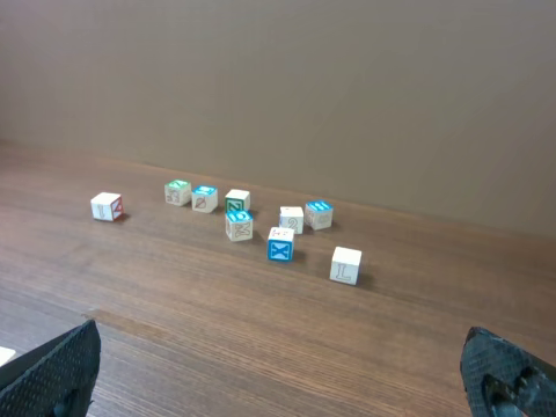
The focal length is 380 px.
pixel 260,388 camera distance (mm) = 298
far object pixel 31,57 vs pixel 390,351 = pixel 31,57
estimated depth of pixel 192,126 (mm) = 687
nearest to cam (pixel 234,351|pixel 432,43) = pixel 234,351
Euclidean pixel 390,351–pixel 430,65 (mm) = 389
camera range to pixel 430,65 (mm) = 516
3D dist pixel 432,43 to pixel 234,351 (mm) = 464
